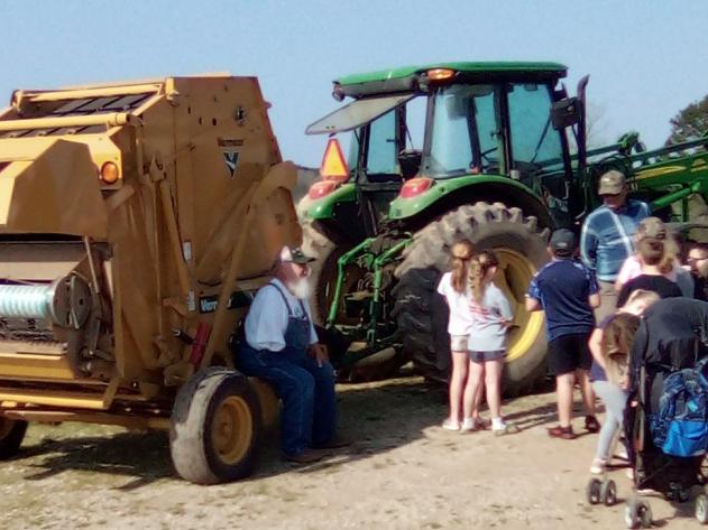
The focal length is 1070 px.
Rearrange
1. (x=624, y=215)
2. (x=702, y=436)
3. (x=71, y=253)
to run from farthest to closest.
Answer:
1. (x=624, y=215)
2. (x=71, y=253)
3. (x=702, y=436)

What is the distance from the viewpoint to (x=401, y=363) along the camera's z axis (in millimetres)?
9789

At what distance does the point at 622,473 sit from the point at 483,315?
1646 mm

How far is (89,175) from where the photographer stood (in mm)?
6004

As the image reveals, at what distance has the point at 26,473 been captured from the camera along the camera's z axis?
7.00 metres

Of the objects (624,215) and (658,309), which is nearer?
(658,309)

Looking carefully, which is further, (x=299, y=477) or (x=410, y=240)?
(x=410, y=240)

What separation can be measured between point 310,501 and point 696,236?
6.64 metres

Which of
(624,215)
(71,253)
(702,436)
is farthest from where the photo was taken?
(624,215)

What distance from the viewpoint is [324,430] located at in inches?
285

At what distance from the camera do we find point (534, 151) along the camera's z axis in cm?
939

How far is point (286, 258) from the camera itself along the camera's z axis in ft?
23.4

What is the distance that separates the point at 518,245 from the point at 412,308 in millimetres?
1105

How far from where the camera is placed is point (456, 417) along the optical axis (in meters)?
7.67

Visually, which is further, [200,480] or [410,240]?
[410,240]

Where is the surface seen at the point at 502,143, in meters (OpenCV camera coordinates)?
(1.26, -1.03, 9.11)

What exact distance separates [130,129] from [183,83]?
632 millimetres

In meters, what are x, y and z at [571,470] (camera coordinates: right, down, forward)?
(1.32, 1.24, 6.51)

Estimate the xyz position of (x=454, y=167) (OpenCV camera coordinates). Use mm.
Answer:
(834, -807, 8855)

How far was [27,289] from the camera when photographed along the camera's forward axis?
6.04m

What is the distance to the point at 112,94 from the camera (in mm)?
7060

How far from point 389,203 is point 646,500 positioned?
4.26m

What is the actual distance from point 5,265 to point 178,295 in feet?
3.50
